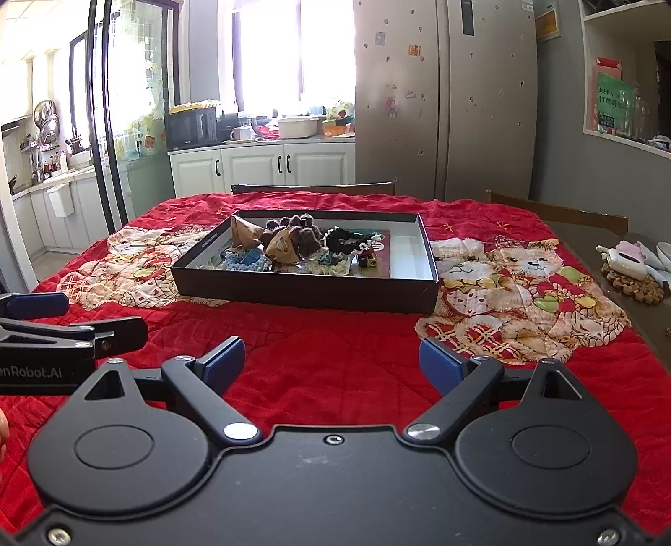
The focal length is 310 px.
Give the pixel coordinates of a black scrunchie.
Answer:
(346, 239)

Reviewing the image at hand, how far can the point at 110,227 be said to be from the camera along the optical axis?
1.633m

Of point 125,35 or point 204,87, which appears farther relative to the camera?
point 204,87

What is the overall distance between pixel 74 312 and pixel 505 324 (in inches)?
21.99

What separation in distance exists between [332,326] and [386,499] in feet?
0.922

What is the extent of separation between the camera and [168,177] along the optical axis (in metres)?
2.100

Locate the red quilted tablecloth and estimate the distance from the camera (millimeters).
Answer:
[327, 357], 280 millimeters

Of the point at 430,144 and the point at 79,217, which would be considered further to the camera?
the point at 79,217

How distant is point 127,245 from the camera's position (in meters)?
0.520

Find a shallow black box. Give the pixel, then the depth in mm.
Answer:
(302, 291), 339 mm

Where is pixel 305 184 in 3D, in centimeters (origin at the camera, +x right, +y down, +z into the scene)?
(-17.6, -50.0, 191.5)

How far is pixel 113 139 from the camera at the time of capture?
1.482 m

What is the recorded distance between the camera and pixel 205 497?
37 millimetres

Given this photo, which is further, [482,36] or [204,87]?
[204,87]

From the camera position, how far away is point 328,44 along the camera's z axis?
1.854 m

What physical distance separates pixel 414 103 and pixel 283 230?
118.5 centimetres

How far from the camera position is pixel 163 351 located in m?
0.279

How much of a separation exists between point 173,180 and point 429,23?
1.975 meters

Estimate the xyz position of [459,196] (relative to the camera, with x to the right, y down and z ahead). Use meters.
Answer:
(0.619, -0.336, 1.433)

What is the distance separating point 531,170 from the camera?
1.304m
